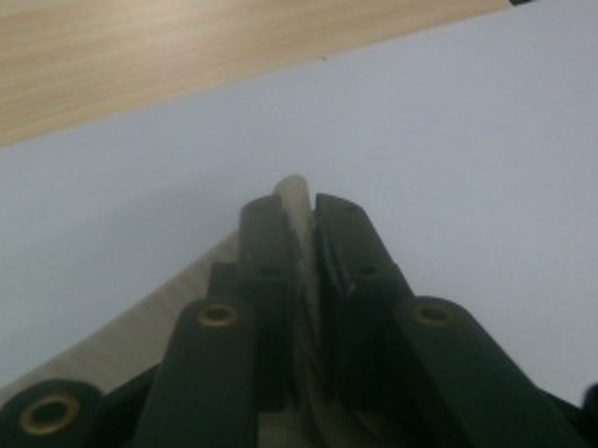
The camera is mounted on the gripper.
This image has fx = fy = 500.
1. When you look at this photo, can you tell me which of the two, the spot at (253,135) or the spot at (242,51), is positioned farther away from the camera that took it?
the spot at (242,51)
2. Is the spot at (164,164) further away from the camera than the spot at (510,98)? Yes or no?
no
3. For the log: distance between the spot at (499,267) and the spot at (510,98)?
7.2 cm
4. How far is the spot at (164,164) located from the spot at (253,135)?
3.1 cm
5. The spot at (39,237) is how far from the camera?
13.3 cm
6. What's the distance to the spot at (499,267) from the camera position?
15.6 cm
